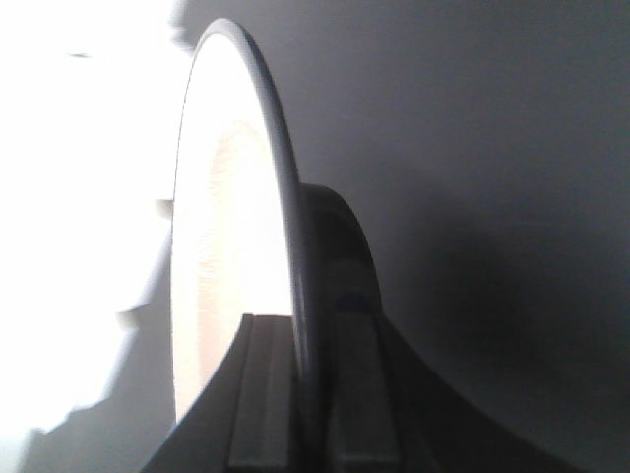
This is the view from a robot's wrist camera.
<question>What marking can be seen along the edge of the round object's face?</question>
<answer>A dark band runs along its edge.</answer>
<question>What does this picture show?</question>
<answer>A round, dark-rimmed object with a pale face is seen at a steep angle above the black gripper, with a dark surface and blurry bright white areas behind it.</answer>
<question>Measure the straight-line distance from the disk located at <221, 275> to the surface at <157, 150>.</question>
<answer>273mm.</answer>
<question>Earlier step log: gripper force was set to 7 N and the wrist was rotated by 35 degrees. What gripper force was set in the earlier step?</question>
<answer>The gripper force was set to 7 N.</answer>
